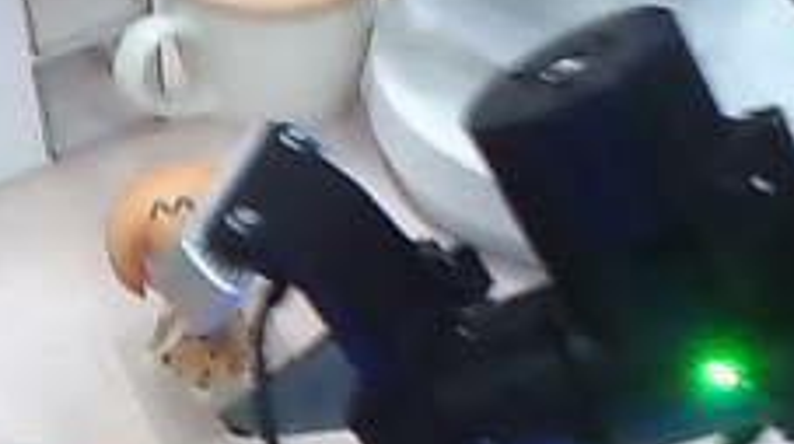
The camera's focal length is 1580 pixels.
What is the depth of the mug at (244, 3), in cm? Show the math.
Actual size ≈ 9.4 cm
Endpoints: (155, 3), (376, 3)
Apparent size = 376 - 155 = 221 px
Distance = focal length × actual size / apparent size = 1580 × 9.4 / 221 = 67.2 cm
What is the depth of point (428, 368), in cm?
45.5
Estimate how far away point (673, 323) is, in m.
0.398
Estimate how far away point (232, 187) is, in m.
0.430
